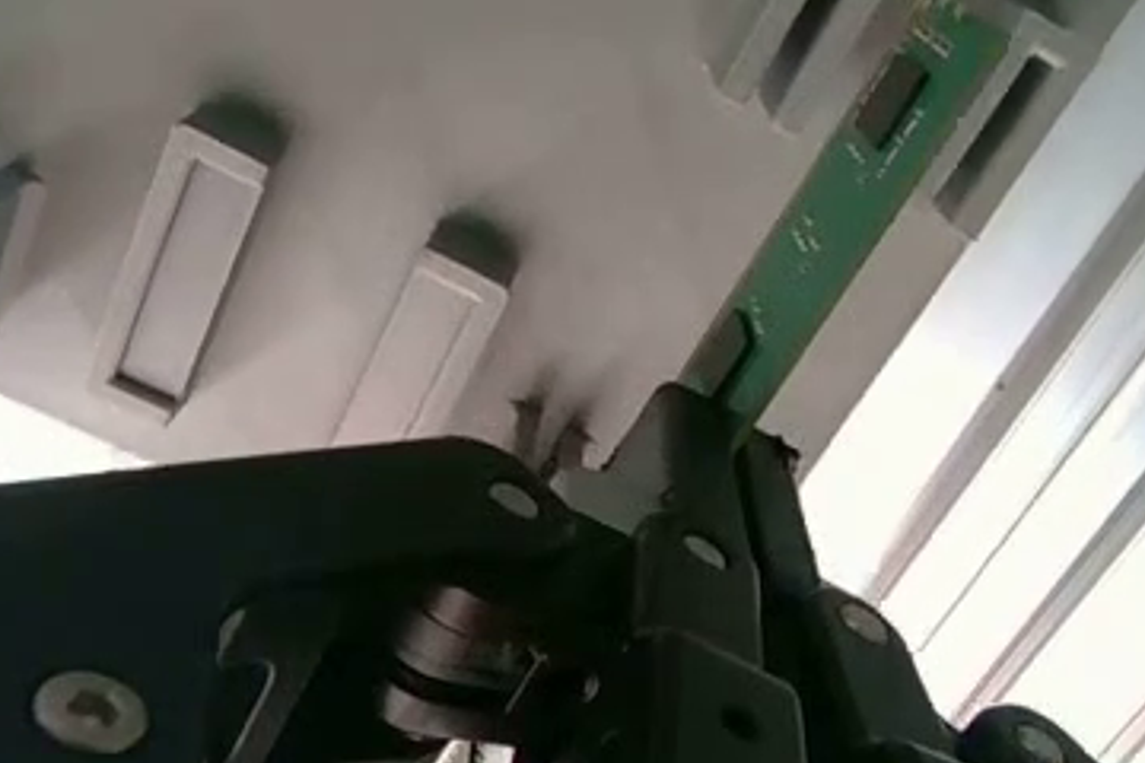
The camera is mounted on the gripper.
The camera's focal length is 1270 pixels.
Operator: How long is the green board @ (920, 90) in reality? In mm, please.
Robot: 55
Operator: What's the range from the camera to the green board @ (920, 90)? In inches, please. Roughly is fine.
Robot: 6
